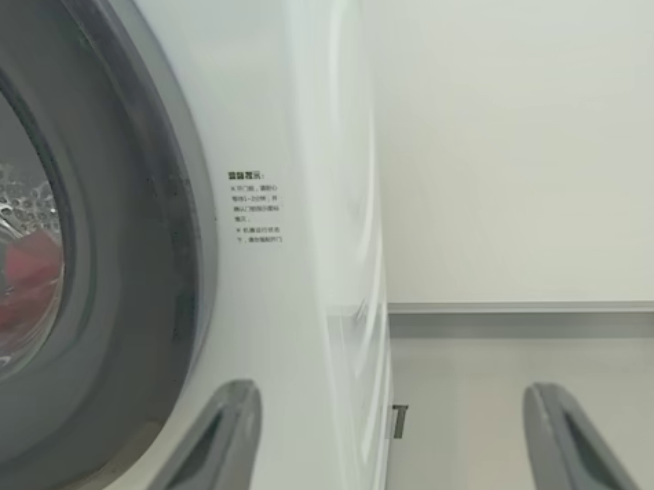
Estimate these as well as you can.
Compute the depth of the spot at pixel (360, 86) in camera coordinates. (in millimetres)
603mm

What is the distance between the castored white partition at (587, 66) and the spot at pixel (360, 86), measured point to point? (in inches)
16.8in

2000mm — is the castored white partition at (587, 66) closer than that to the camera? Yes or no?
yes

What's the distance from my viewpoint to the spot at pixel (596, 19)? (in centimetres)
86.5cm

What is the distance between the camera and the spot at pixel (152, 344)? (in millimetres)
370mm

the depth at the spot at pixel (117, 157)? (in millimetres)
336mm

